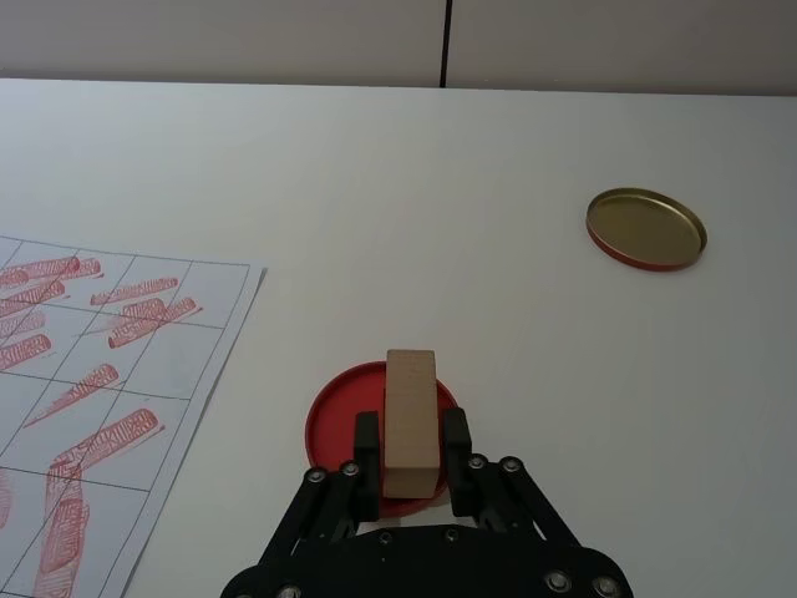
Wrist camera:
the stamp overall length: 0.050 m
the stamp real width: 0.018 m
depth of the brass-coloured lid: 0.291 m
